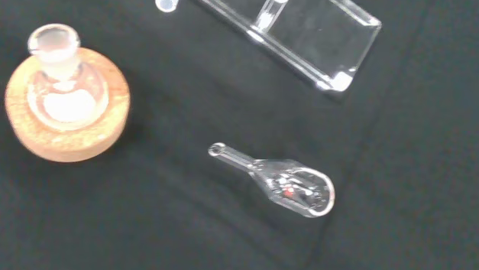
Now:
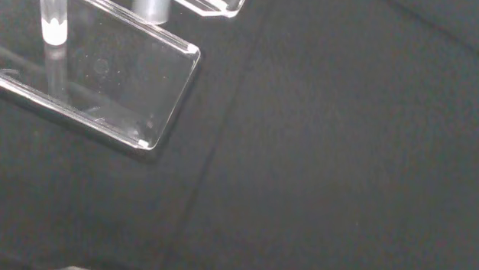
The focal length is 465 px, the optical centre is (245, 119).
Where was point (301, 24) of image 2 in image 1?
[456, 18]
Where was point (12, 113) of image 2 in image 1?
[246, 47]
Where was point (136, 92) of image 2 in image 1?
[330, 47]
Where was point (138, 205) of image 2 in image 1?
[330, 131]
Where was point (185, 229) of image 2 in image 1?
[363, 157]
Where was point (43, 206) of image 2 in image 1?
[264, 116]
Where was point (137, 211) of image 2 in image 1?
[329, 135]
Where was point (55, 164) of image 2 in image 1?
[273, 88]
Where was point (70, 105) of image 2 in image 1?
[284, 48]
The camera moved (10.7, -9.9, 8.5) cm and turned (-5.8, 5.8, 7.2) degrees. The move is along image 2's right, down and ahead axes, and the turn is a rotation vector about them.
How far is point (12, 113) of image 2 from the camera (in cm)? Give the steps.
Same point in image 1: (246, 47)
Lens distortion: small
Without the rotation = (246, 47) rotated by (5.8, -5.8, -7.2) degrees = (186, 1)
Disparity in x = 186 − 12 = 174 px
Pixels from centre = 186 − 245 = -59 px
Depth = (focal length × move right − pixels from centre × move ahead) ÷ disparity = (465 × 10.7 − (-59) × 8.5) ÷ 174 = (4975.5 − (-501.5)) ÷ 174 = 5477 ÷ 174 = 31.5 cm
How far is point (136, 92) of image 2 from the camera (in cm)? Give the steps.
Same point in image 1: (330, 47)
Lens distortion: small
Without the rotation = (330, 47) rotated by (5.8, -5.8, -7.2) degrees = (271, -8)
Disparity in x = 271 − 136 = 135 px
Pixels from centre = 271 − 245 = 26 px
Depth = (focal length × move right − pixels from centre × move ahead) ÷ disparity = (465 × 10.7 − 26 × 8.5) ÷ 135 = (4975.5 − 221) ÷ 135 = 4754.5 ÷ 135 = 35.2 cm
